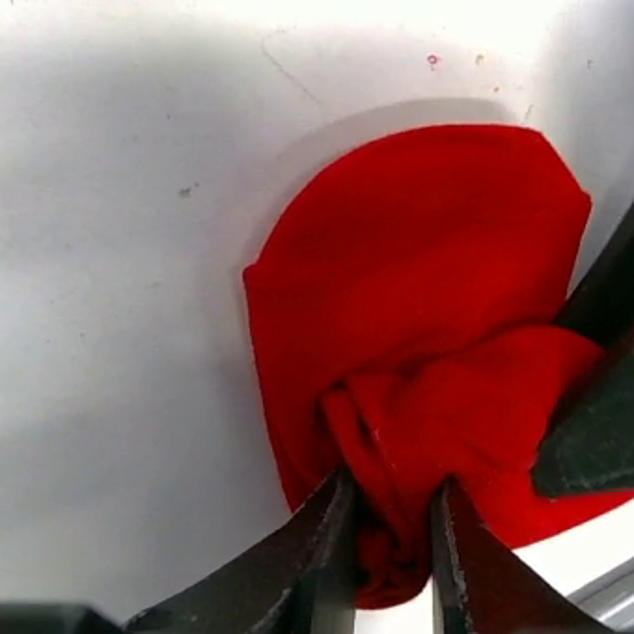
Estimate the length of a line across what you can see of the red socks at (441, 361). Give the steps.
Actual size ≈ 6.9 cm
Opposite edges: (261, 393), (582, 336)
Apparent size = √((582 - 261)² + (393 - 336)²) = 326 px
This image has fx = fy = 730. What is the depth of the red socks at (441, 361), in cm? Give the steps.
Distance = focal length · actual size / apparent size = 730 · 6.9 / 326 = 15.5 cm
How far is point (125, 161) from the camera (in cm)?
11.5
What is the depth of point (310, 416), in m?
0.145
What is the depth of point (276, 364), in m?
0.140
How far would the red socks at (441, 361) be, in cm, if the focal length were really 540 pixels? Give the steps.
Distance = focal length · actual size / apparent size = 540 · 6.9 / 326 = 11.4 cm
